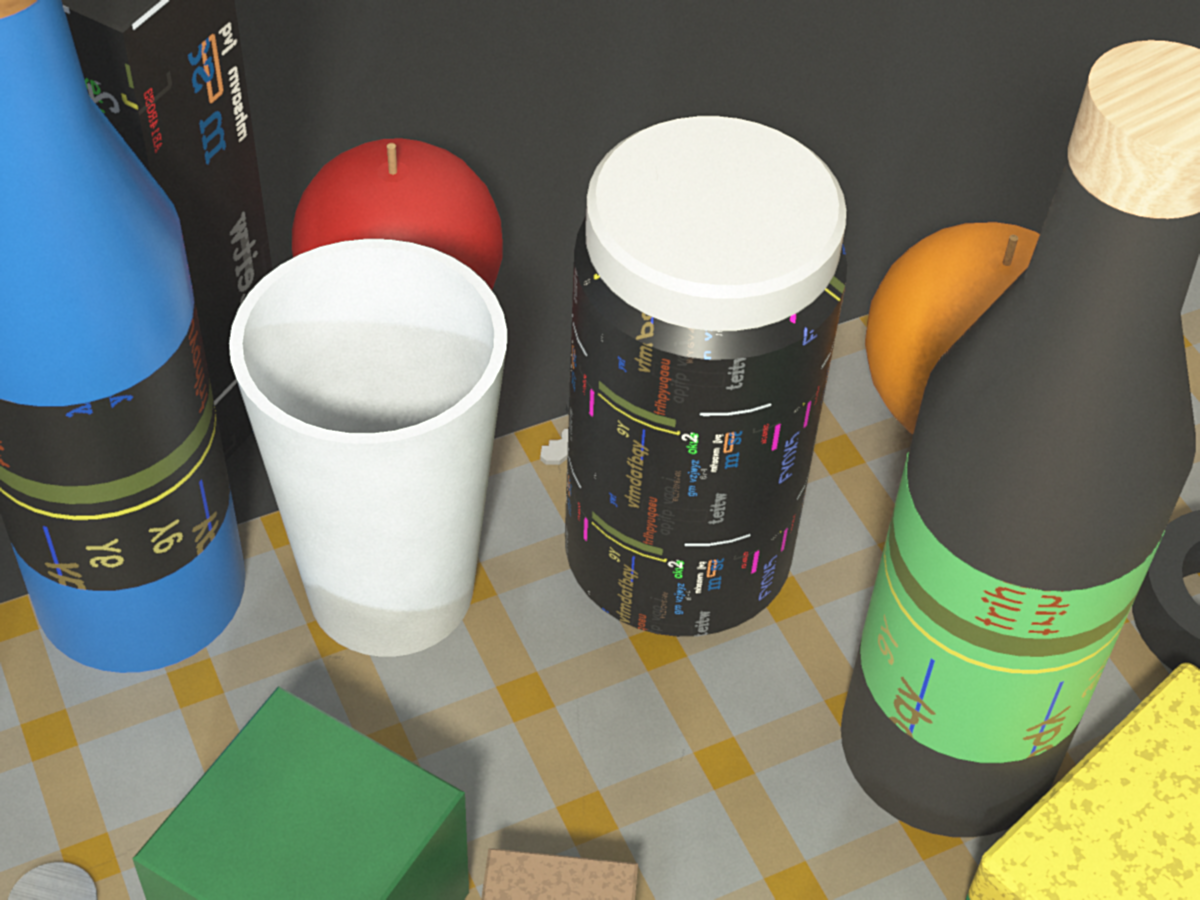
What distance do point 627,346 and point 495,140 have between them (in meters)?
0.24

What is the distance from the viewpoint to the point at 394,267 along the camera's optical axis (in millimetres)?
495

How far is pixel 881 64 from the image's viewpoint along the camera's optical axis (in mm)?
711

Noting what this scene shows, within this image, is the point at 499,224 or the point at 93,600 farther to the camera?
the point at 499,224

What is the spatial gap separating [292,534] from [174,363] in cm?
6.8

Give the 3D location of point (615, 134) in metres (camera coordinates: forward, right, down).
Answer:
(0.682, 0.006, -0.112)

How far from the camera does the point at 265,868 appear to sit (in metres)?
0.44

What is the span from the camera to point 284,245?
64.1 cm

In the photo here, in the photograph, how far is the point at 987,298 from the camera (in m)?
0.55

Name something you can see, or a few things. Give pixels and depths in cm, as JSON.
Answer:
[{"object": "jar", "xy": [698, 369], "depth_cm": 45.3}, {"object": "cup", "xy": [370, 375], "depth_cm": 52.2}]

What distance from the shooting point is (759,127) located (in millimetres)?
471

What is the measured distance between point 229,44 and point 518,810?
0.701ft

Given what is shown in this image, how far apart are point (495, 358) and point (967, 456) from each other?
123mm

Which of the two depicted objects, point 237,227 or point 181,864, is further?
point 237,227

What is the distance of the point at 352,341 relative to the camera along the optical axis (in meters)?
0.51

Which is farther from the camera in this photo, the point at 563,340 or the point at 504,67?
the point at 504,67

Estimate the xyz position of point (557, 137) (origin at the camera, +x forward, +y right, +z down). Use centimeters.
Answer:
(68.0, -1.5, -11.1)

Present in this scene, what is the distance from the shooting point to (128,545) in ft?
1.61
